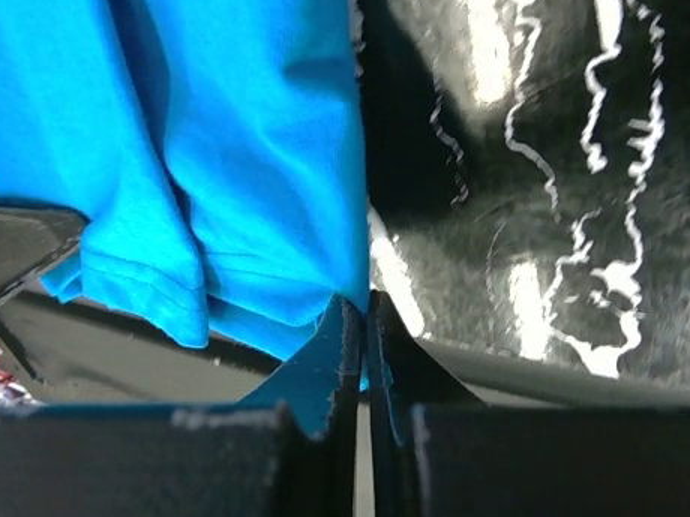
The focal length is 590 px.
The cloth @ (188, 59) is at a depth of 14.7 centimeters.
The spot at pixel (413, 399) is at a depth of 8.3 centimeters.
The spot at pixel (503, 99) is at a depth of 12.1 centimeters.
The spot at pixel (38, 252) is at a depth of 23.3 centimeters.
The spot at pixel (56, 21) is at a depth of 16.5 centimeters.
The spot at pixel (251, 95) is at a depth of 13.5 centimeters.
Measured from the camera, the farther of the spot at pixel (359, 189) and the spot at pixel (86, 212) is the spot at pixel (86, 212).
